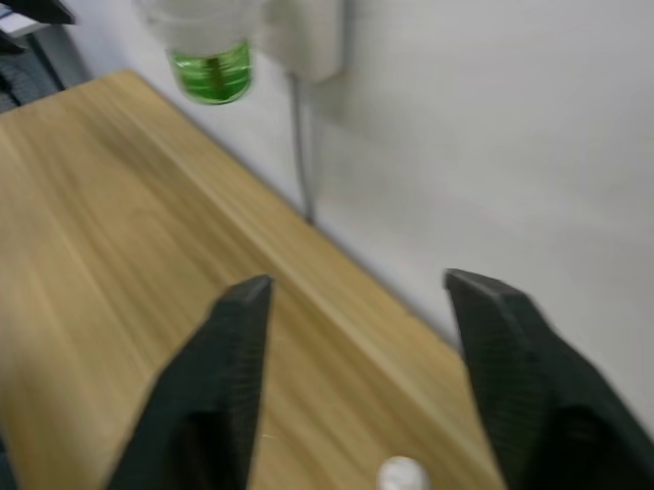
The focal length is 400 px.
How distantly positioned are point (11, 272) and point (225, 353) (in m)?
0.41

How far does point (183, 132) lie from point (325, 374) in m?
0.36

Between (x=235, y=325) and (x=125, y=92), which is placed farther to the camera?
(x=125, y=92)

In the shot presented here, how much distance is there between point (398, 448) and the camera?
27.4 centimetres

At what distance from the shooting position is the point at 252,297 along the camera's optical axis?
0.09m

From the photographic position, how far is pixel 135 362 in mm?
315

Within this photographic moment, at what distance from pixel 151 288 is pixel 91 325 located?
56 mm

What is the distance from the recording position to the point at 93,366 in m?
0.31

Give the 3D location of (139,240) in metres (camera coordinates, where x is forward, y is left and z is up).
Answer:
(0.391, 0.186, 0.003)

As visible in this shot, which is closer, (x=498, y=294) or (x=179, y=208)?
(x=498, y=294)

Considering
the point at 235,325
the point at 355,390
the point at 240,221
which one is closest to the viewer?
the point at 235,325

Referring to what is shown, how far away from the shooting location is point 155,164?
462 millimetres

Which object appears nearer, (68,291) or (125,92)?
(68,291)

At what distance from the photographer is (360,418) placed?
0.29 metres

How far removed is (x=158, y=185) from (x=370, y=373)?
30.5 centimetres

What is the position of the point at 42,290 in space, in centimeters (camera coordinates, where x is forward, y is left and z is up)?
(35.6, 25.9, -4.3)

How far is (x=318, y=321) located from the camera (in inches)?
13.33

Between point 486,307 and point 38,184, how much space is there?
1.696ft

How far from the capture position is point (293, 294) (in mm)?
354

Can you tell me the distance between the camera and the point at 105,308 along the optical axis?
1.132 feet

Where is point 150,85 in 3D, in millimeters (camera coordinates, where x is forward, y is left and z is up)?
(633, 285, 255)

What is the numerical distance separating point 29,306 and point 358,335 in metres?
0.29

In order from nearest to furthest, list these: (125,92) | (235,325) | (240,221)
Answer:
(235,325) → (240,221) → (125,92)
